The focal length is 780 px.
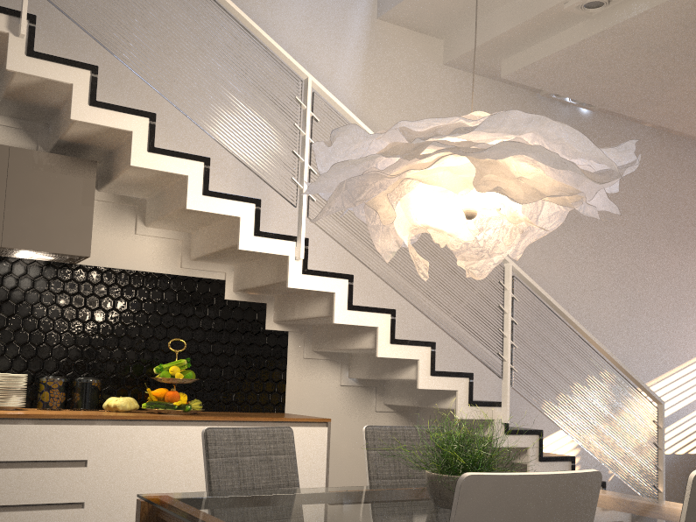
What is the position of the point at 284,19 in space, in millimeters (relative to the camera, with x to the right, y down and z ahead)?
(-430, -1633, 5353)

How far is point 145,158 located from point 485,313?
222 cm

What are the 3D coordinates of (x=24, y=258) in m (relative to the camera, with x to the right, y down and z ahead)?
(-1.80, -0.01, 4.26)

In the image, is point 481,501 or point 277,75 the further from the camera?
point 277,75

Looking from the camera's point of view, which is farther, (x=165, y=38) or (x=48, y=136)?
(x=48, y=136)

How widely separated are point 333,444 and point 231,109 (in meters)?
2.38

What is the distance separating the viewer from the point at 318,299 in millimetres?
4530

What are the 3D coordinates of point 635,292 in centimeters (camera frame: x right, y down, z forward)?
(254, 28, 693)

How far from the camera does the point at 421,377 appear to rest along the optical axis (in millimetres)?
4511

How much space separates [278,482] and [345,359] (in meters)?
2.38

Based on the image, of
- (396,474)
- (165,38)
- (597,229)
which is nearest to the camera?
(396,474)

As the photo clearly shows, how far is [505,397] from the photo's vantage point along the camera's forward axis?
4.76 meters

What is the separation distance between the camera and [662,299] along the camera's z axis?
711 cm

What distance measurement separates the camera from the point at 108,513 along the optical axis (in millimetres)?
3761

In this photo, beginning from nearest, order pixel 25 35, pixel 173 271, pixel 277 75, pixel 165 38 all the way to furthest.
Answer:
1. pixel 25 35
2. pixel 165 38
3. pixel 277 75
4. pixel 173 271

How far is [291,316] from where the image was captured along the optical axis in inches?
189

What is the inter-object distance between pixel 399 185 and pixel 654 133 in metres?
5.43

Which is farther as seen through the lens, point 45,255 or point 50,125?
point 50,125

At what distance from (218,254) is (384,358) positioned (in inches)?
49.5

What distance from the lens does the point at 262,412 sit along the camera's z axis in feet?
16.0

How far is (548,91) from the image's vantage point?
20.3ft

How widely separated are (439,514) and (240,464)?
2.75ft

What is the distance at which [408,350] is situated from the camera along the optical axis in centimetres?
448
